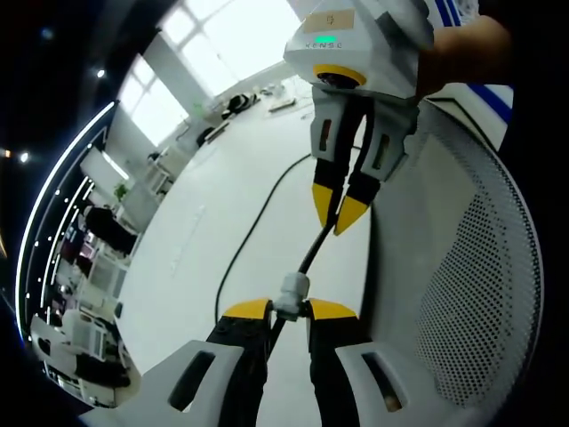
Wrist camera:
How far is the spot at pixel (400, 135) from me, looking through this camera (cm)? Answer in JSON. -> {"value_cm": 10.1}
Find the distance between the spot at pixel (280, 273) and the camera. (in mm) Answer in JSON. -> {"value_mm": 362}
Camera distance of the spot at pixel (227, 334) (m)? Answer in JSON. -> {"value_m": 0.065}
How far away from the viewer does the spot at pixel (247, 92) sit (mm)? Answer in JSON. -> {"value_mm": 1319}
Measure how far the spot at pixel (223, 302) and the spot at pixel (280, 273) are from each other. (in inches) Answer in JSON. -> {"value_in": 6.2}
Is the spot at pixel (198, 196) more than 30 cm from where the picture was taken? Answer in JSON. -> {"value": true}
